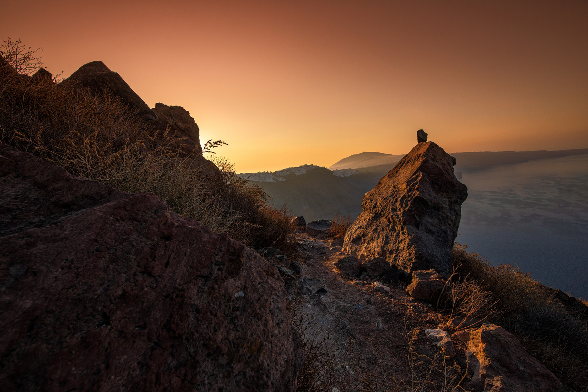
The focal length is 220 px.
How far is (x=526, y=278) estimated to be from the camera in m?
4.93

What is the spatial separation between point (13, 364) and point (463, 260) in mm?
6162

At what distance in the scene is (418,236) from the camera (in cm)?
428

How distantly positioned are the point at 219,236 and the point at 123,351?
2.26ft

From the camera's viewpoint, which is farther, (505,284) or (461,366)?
(505,284)

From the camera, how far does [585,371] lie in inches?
98.1

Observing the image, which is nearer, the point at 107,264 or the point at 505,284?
the point at 107,264

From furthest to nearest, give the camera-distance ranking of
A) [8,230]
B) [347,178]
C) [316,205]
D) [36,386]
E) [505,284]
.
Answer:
[347,178], [316,205], [505,284], [8,230], [36,386]

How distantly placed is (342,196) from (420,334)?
1763 inches

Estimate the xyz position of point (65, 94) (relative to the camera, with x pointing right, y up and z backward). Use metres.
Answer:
(-3.10, 1.38, -2.97)

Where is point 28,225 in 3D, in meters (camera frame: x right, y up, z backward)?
(-1.36, -0.15, -1.12)

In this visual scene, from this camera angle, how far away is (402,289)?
382 centimetres

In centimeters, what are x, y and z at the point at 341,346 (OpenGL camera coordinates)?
(57, -179, -259)

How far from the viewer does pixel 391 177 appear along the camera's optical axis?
5738 millimetres

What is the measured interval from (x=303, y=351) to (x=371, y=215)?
176 inches

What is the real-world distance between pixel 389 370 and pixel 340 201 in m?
43.5

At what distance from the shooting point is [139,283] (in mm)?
1068

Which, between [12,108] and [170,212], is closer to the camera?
[170,212]

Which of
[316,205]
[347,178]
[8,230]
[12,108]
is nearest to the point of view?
[8,230]

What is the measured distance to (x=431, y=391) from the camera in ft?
6.81

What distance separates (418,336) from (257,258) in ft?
8.60

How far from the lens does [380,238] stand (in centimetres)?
495

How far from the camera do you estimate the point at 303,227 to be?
382 inches
